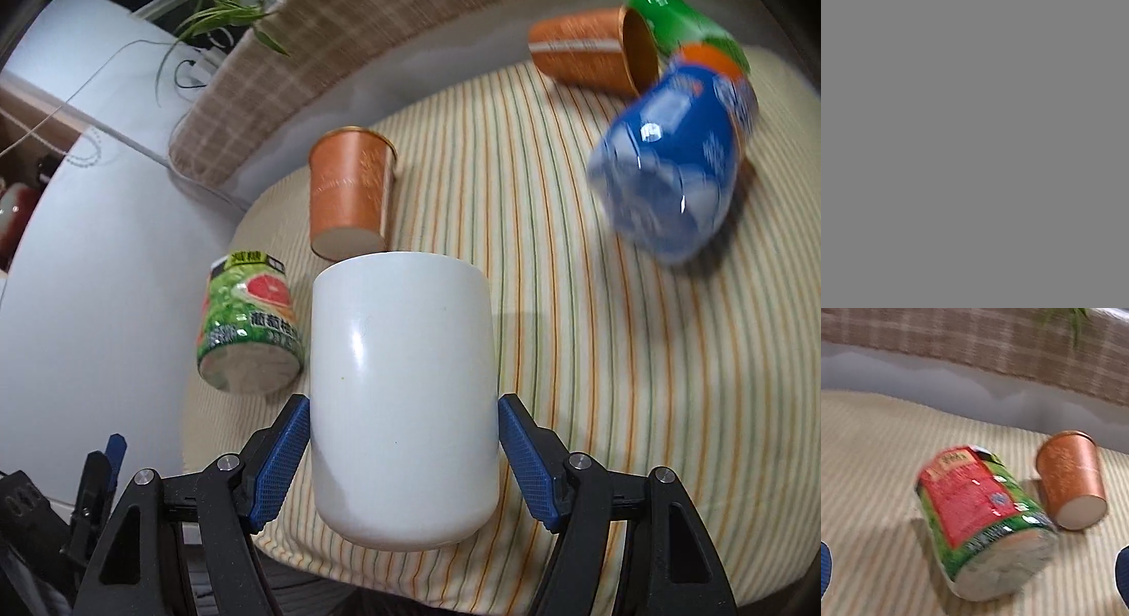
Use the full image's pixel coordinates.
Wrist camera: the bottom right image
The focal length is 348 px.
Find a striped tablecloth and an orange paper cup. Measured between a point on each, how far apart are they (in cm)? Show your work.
Striped tablecloth: at (834, 497), depth ≈ 30.1 cm
Orange paper cup: at (1072, 478), depth ≈ 31.5 cm
Gap in the image plane ≈ 22.3 cm
Depth gap = 31.5 - 30.1 = 1.4 cm
Total distance = √(gap in the image plane² + depth gap²) = √(22.3² + 1.4²) = 22.3 cm
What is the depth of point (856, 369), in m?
0.518
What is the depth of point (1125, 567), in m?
0.098
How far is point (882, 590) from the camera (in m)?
0.232
